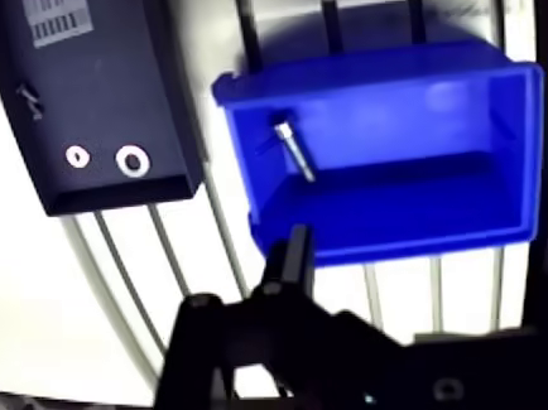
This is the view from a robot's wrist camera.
<question>quick q: the blue bin at (413, 117) or the white barcode label, which is smaller in real life?
[1] the blue bin
[2] the white barcode label</question>
<answer>[2]</answer>
<question>In the picture, would the blue bin at (413, 117) be moved right or left to get to the white barcode label?
[1] right
[2] left</question>
<answer>[2]</answer>
<question>Measured against the washer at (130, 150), does the blue bin at (413, 117) sit left or right in the frame?
[1] right
[2] left</question>
<answer>[1]</answer>
<question>On the screen, to get to the white barcode label, which vertical direction does the blue bin at (413, 117) need to take?
[1] up
[2] down</question>
<answer>[1]</answer>
<question>Image-space vertical direction of the white barcode label relative to the washer: up or down?
[1] up
[2] down</question>
<answer>[1]</answer>
